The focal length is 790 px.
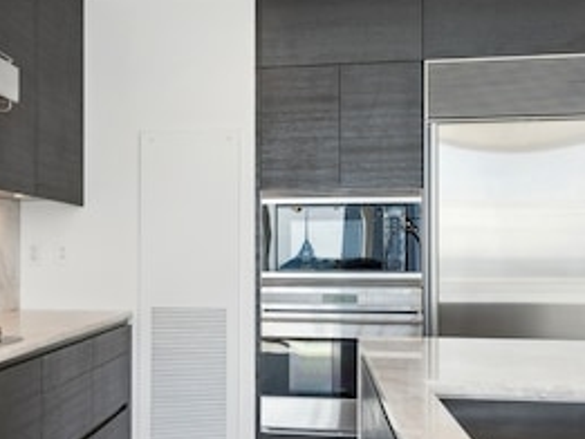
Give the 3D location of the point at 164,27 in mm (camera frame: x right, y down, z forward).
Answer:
(-635, -940, 3848)

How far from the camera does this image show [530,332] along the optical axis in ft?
12.2

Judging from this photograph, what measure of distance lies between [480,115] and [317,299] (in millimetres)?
1119

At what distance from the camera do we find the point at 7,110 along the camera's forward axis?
2751 millimetres

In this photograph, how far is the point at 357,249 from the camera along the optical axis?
12.4 ft

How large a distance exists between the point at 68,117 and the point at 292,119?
1.06m

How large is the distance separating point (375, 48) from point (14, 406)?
241 centimetres

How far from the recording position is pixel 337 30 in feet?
12.6

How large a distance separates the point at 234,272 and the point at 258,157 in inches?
22.1

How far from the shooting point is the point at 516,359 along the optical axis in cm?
211

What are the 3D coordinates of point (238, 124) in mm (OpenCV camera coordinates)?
(-269, -457, 3808)

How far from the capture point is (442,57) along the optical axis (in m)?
3.80

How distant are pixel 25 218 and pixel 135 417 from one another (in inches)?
44.6

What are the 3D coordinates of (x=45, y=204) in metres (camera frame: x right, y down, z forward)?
(-1.23, -0.07, 3.80)

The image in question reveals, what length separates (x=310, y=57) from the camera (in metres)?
3.82

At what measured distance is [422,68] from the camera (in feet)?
12.5

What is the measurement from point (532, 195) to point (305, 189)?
1002mm

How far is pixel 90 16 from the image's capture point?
3886 mm
